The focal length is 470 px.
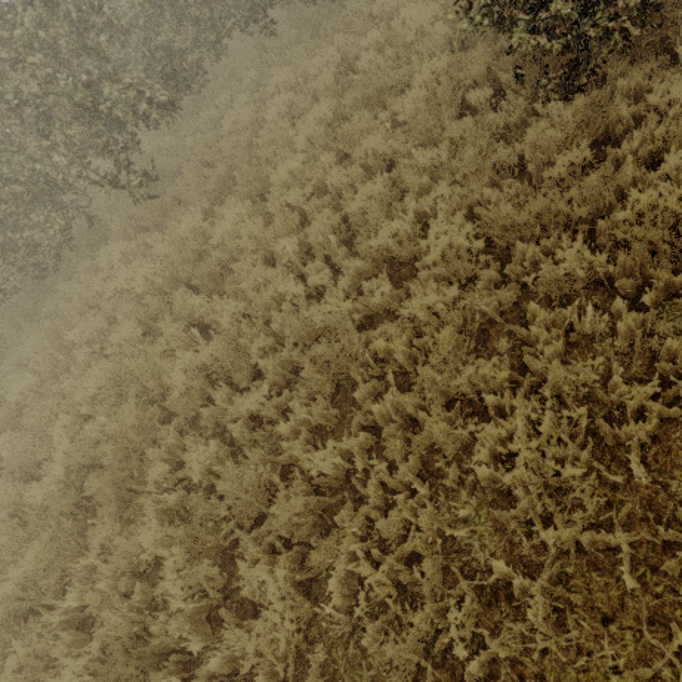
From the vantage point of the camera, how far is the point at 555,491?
3797 mm

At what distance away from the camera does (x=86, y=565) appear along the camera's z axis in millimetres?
5890

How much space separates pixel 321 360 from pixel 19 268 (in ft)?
30.0

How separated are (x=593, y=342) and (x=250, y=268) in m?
4.92

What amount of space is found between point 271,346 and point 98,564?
10.5ft

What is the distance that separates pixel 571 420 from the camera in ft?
13.1

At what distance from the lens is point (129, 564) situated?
5.68 metres

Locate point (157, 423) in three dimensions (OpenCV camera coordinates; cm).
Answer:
(-242, 110, 658)

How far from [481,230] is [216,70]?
11349 millimetres

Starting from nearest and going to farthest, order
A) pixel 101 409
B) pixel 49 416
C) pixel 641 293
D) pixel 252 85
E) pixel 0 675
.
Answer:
pixel 641 293 → pixel 0 675 → pixel 101 409 → pixel 49 416 → pixel 252 85

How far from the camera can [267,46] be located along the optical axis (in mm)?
11571

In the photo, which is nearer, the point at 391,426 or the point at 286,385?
the point at 391,426

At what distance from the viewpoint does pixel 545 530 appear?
3705mm

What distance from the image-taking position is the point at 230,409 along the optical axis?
19.8 ft

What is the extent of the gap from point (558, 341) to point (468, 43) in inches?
245

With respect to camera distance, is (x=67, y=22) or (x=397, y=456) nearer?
(x=397, y=456)

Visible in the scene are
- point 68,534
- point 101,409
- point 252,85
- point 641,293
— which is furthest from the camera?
point 252,85

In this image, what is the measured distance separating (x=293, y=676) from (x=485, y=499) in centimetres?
227

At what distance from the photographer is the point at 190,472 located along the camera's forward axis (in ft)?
18.0

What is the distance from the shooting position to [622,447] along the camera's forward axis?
12.1ft

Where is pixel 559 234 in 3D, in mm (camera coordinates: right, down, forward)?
(2330, -1130, 4812)

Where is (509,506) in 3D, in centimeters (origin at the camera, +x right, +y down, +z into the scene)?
(144, 140, 393)

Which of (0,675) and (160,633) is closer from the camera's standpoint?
(160,633)
